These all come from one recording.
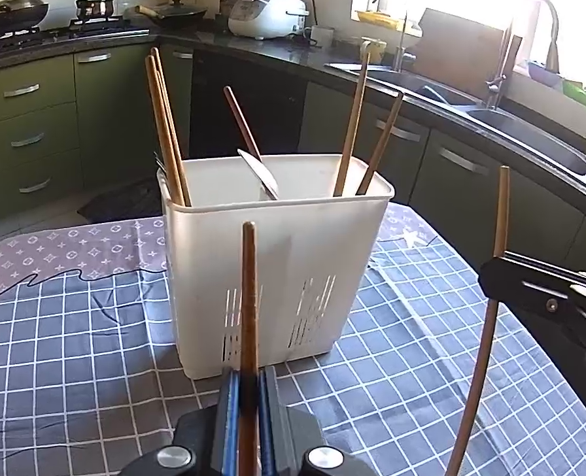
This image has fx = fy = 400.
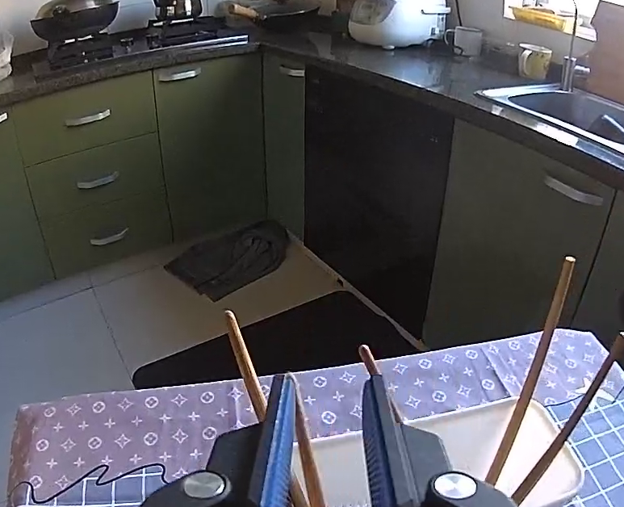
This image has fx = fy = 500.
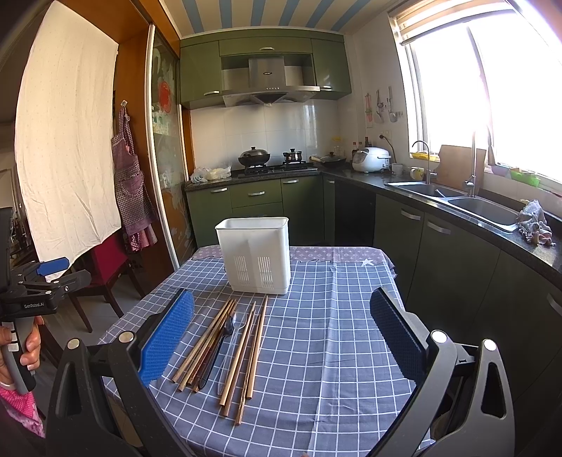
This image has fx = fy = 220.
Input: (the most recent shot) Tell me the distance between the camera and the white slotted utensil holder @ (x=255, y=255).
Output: 0.43 m
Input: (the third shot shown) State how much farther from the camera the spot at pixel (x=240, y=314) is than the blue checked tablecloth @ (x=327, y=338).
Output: 0.08 m
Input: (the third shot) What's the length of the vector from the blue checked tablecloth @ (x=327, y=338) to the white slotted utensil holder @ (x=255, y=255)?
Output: 0.21 m
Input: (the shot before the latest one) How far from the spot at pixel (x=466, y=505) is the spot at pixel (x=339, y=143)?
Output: 1.42 m
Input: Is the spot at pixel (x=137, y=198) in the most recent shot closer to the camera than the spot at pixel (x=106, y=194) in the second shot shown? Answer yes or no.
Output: Yes
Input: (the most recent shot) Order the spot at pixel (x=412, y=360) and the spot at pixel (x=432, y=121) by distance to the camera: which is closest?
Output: The spot at pixel (x=412, y=360)
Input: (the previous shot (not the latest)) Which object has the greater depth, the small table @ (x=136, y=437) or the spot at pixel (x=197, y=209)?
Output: The spot at pixel (x=197, y=209)
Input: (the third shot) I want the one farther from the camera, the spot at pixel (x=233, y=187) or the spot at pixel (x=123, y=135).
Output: The spot at pixel (x=233, y=187)
